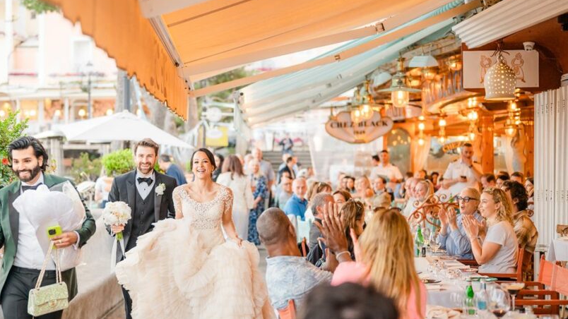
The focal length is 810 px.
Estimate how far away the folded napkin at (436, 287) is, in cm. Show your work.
Edges: (426, 288), (446, 287)
Physical size ≈ 15.0 cm
Apparent size = √((446 − 426)² + (288 − 287)²) = 20 px
Distance = focal length × physical size / apparent size = 810 × 15.0 / 20 = 607.5 cm
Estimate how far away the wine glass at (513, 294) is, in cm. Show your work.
Edges: (512, 281), (512, 310)
Physical size ≈ 16.9 cm
Apparent size = 310 − 281 = 29 px
Distance = focal length × physical size / apparent size = 810 × 16.9 / 29 = 472.0 cm
